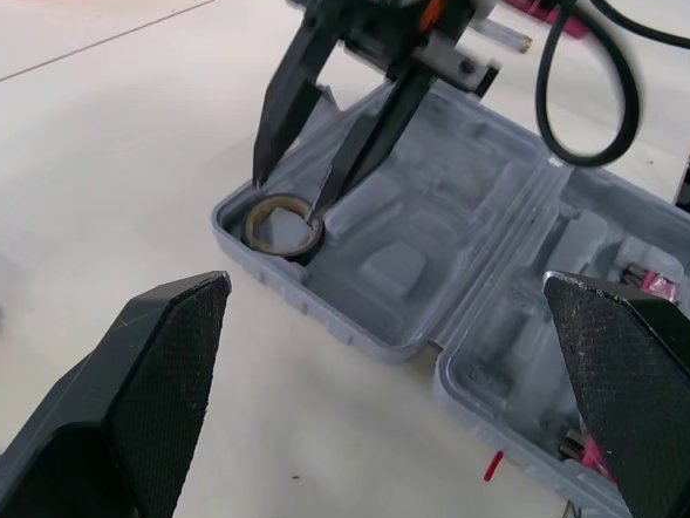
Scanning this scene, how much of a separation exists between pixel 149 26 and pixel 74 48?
0.060 m

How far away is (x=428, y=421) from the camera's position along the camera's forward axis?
195 millimetres

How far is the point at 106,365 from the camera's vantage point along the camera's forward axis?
6.3 cm

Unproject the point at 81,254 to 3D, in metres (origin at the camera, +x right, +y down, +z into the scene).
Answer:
(-0.126, -0.002, 0.219)

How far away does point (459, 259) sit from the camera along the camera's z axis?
249 millimetres

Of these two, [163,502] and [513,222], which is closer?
[163,502]

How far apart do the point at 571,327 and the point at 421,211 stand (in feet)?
0.586

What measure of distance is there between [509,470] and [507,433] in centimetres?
2.4

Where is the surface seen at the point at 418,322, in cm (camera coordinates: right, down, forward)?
(3.4, 3.0, 21.7)

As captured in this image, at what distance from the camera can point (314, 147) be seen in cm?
27.2

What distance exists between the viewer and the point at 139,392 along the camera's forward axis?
2.46 inches

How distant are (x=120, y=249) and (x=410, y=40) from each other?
163 millimetres

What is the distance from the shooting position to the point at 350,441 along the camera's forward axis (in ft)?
0.612

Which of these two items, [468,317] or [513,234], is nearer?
[468,317]

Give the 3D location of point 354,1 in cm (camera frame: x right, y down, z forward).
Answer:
(0.3, -9.3, 16.4)

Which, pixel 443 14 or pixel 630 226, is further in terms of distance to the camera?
pixel 630 226

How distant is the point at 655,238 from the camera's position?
28.4 centimetres

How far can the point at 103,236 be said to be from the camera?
22.6 centimetres

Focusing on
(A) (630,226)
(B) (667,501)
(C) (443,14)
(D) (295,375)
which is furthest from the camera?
(A) (630,226)

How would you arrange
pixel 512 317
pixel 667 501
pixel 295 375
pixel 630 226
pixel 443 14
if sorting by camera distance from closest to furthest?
1. pixel 667 501
2. pixel 443 14
3. pixel 295 375
4. pixel 512 317
5. pixel 630 226

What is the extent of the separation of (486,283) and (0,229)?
0.782 ft

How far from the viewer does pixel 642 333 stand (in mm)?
71

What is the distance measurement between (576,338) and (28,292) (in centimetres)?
21.9
